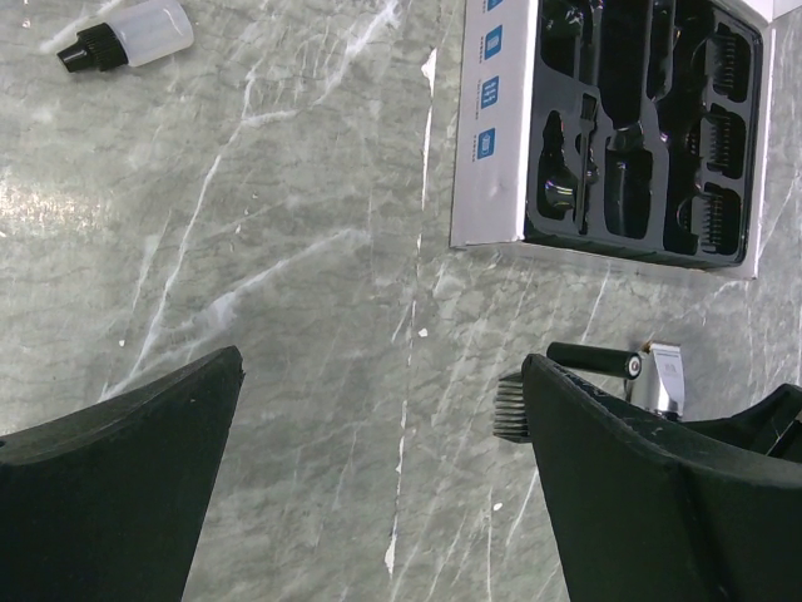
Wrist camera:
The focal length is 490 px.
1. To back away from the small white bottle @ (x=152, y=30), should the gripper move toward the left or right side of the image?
right
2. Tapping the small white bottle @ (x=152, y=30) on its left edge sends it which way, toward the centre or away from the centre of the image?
toward the centre
